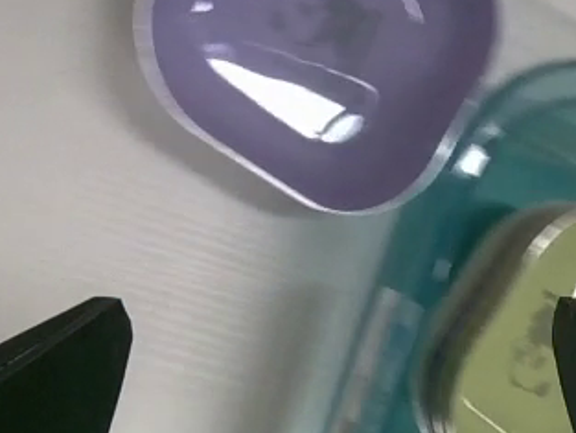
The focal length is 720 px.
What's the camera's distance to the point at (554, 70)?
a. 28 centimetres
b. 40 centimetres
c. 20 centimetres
a.
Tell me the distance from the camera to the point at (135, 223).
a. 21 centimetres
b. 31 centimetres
b.
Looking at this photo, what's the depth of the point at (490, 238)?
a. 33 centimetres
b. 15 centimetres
a.
